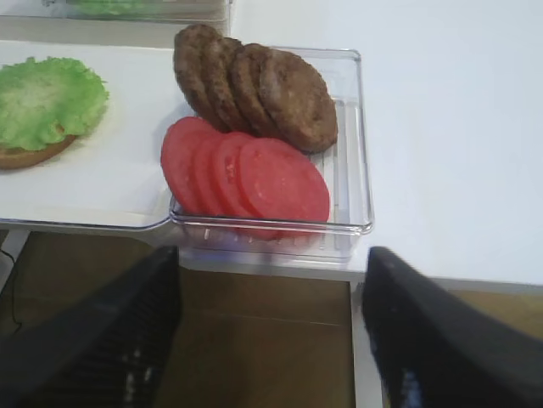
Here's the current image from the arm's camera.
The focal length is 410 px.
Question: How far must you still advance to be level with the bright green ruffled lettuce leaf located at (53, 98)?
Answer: 27.1 cm.

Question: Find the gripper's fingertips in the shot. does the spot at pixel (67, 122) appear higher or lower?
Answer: Higher.

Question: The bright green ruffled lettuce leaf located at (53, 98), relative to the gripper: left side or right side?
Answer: Left.

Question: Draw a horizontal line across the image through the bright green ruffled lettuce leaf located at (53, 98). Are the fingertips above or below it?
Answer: Below.

